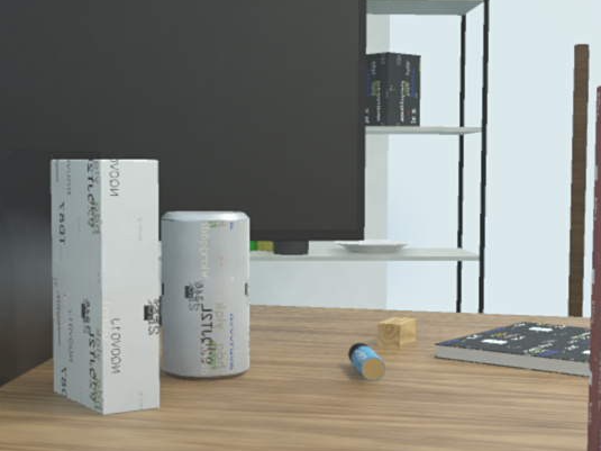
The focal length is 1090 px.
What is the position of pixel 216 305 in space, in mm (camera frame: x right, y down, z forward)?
(-61, 58, 791)

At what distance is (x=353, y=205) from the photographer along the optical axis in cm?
117.0

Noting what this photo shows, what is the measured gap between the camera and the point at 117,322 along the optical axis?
68.6 centimetres

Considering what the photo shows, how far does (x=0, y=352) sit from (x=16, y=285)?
5.6 centimetres

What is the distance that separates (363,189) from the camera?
1171 mm

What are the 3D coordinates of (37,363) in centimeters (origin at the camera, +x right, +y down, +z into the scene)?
(-20.6, 10.8, 85.3)

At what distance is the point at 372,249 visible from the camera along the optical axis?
7.393ft

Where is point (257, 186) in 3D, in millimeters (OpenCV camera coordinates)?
(-45, -42, 1158)

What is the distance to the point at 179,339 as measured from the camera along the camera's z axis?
2.610 feet

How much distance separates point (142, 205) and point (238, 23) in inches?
19.59

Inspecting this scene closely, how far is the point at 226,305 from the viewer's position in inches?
31.29

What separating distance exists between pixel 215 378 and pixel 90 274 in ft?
0.486

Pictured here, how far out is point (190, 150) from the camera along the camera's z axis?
1.148 meters

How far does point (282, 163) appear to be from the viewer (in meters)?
1.160

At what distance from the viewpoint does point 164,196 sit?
1.148 m
